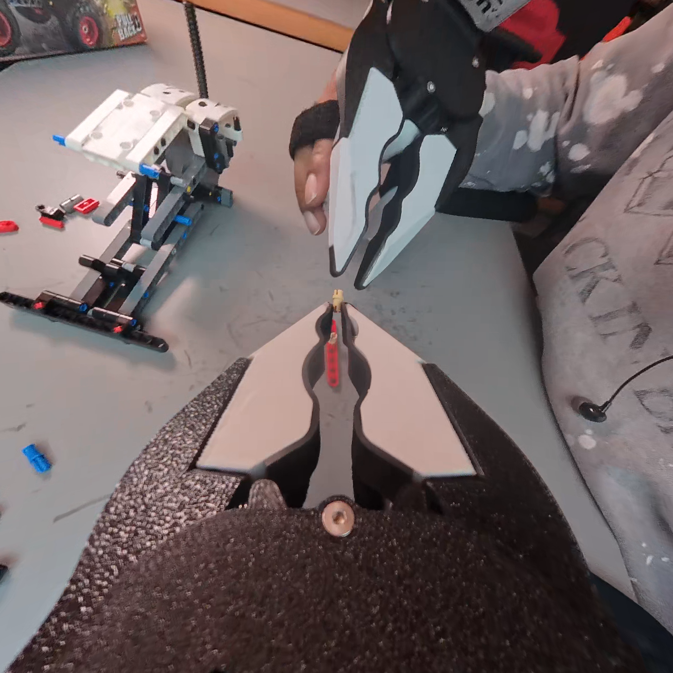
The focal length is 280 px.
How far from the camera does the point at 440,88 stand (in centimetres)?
15.5

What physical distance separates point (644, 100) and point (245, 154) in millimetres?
367

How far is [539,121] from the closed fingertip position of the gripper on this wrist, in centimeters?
30.6

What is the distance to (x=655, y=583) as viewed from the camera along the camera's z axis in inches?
7.24

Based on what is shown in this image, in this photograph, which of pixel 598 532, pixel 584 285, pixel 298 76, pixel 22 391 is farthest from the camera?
pixel 298 76

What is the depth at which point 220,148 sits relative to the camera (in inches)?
8.78

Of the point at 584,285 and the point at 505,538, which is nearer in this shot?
the point at 505,538

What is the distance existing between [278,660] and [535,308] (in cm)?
33.3

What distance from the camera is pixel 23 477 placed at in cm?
14.4

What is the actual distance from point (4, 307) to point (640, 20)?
266.9 centimetres

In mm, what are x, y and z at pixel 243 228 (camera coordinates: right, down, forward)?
(-85, -99, 258)

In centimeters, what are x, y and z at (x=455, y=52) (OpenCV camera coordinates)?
(6.7, -15.9, 15.8)

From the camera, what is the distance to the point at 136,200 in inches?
7.95

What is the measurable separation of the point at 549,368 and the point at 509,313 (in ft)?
0.20

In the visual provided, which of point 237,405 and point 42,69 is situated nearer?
point 237,405

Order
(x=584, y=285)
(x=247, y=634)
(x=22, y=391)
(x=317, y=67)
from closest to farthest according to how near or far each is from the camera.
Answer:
(x=247, y=634), (x=22, y=391), (x=584, y=285), (x=317, y=67)

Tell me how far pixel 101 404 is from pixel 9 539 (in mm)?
67

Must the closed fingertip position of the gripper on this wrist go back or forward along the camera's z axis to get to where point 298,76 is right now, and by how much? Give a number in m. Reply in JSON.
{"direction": "forward", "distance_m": 0.272}

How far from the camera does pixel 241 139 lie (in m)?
0.23

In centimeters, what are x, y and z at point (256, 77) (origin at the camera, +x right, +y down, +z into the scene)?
(-11.3, -36.4, 39.7)

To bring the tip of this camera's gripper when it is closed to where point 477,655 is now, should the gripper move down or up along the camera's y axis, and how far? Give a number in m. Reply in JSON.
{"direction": "down", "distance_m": 0.057}

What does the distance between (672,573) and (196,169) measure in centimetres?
42.6

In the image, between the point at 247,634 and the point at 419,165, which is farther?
the point at 419,165

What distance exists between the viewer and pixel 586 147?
10.86 inches

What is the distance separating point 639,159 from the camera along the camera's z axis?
22.5 cm

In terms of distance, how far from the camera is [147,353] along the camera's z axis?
0.613 feet

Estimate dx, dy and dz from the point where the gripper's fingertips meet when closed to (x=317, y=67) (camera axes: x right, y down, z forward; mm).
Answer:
(-30, -416, 299)
